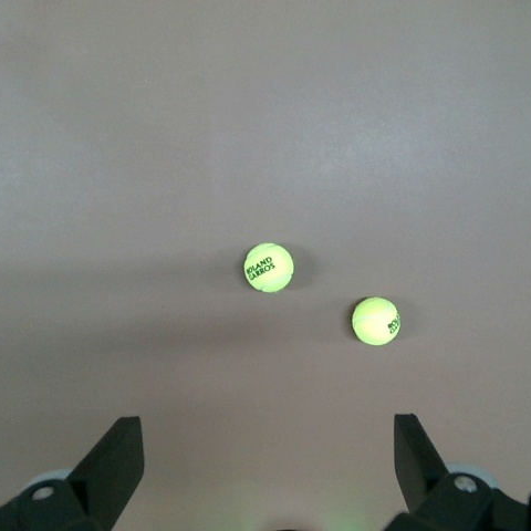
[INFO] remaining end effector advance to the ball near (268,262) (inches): 16.9
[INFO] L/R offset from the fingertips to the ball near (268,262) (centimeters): left: 2.4
